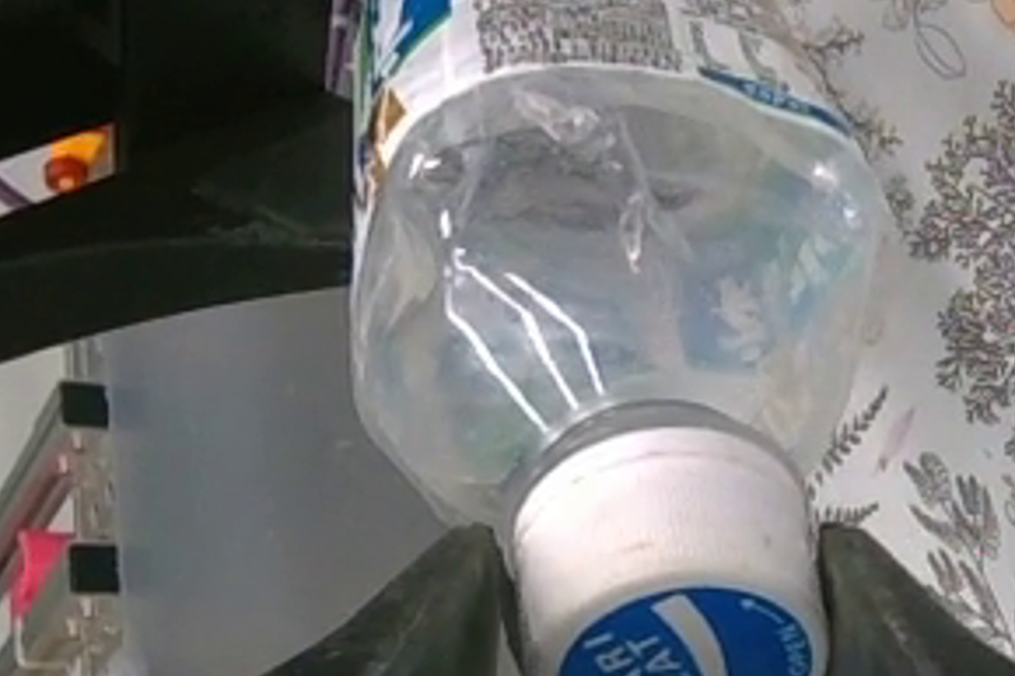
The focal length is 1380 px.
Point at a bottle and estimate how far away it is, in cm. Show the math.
Location: (617, 201)
Endpoints: (354, 299), (850, 368)
Apparent span = √((850 − 354)² + (368 − 299)²) = 501 px
Real span ≈ 5.9 cm
Depth = focal length × real span ÷ apparent span = 1380 × 5.9 ÷ 501 = 16.3 cm
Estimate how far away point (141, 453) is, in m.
0.77
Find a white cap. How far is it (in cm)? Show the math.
Location: (663, 551)
Endpoints: (522, 615), (817, 576)
Apparent span = √((817 − 522)² + (615 − 576)²) = 298 px
Real span ≈ 2.9 cm
Depth = focal length × real span ÷ apparent span = 1380 × 2.9 ÷ 298 = 13.4 cm
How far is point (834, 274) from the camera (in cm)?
16.2
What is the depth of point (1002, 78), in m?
0.31
